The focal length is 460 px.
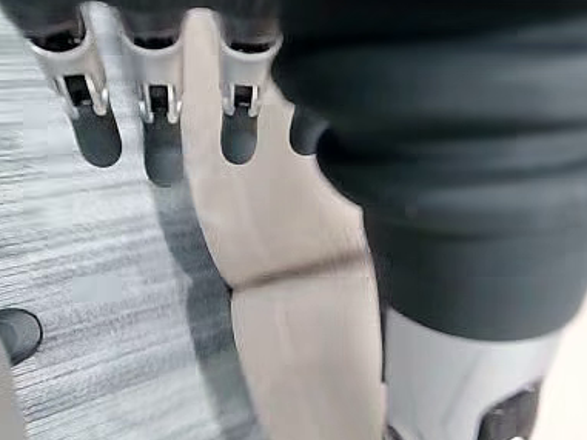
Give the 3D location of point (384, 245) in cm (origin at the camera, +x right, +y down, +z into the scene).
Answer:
(1.2, 0.4, 6.4)

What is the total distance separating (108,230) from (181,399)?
251 mm

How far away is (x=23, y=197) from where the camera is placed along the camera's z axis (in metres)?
0.563

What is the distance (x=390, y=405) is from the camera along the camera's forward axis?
0.078 meters

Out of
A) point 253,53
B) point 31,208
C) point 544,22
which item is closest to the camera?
point 544,22

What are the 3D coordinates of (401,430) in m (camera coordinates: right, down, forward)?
(0.018, 0.035, 0.077)

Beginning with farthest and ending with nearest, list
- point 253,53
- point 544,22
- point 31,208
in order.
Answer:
point 31,208, point 253,53, point 544,22

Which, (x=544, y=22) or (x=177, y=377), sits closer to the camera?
(x=544, y=22)

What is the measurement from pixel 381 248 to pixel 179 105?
117 mm

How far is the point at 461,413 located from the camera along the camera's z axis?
0.227 feet

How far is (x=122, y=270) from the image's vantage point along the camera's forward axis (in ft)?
1.972

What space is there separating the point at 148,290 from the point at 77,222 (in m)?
0.130

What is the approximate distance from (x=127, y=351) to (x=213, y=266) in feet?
0.565

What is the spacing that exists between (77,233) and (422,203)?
1.992 ft

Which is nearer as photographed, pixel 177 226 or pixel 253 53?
pixel 253 53

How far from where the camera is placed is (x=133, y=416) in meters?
0.556

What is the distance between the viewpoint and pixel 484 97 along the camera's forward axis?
51 mm

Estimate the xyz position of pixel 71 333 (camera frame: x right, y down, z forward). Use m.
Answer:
(-0.280, 0.142, 0.545)

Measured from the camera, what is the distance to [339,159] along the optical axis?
0.063 meters

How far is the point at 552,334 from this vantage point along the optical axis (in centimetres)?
6.4

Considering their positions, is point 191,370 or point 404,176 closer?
point 404,176

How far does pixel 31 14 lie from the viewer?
8.7 centimetres

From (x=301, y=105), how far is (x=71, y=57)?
0.089 metres
